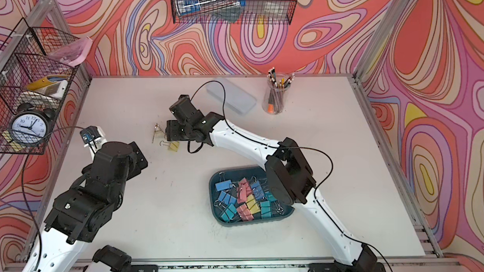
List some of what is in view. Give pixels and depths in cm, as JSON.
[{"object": "teal binder clip lone", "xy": [229, 213], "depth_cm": 84.1}, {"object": "large teal binder clip", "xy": [264, 207], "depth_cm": 85.7}, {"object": "pink item in basket", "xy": [73, 52], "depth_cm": 78.9}, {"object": "yellow white box in basket", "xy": [55, 85], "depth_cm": 75.9}, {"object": "black alarm clock", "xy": [29, 126], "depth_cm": 68.8}]
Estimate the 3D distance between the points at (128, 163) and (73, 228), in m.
0.14
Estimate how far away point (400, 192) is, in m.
0.92
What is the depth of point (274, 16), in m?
0.84
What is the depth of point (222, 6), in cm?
81.3
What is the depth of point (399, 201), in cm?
89.1
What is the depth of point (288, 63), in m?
1.23
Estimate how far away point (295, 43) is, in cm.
115.7
